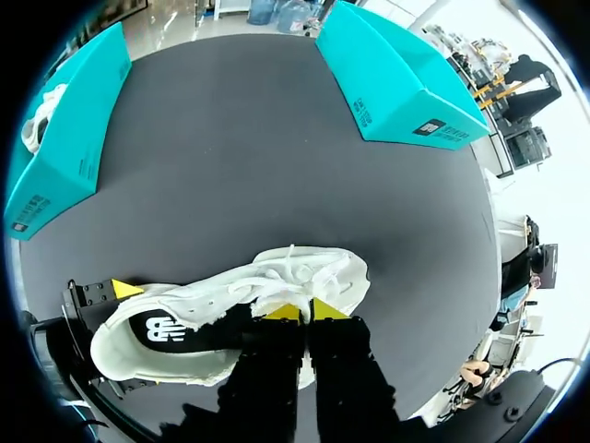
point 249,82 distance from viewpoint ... 9 inches
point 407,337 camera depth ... 11 inches
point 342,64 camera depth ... 10 inches
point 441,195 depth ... 13 inches
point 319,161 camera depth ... 10 inches
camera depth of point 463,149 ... 17 inches
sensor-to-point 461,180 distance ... 15 inches
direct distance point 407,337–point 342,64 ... 20 inches
